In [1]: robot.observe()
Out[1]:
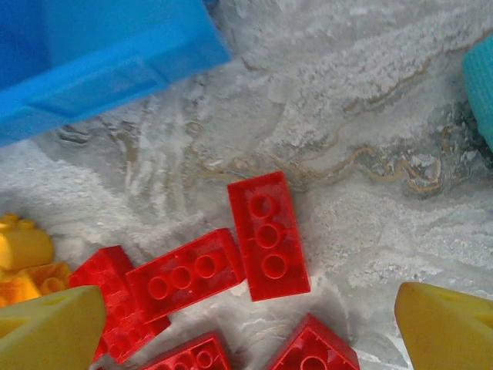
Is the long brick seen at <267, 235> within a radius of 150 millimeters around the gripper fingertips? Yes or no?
Yes
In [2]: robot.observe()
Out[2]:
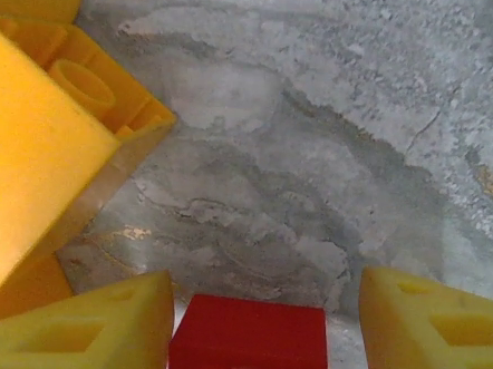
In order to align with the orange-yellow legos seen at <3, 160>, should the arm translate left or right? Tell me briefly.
Looks like left.
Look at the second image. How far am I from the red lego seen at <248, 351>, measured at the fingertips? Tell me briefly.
My estimate: 12 millimeters.
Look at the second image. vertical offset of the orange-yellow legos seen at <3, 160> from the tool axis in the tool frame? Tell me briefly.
37 millimeters up in the tool frame.
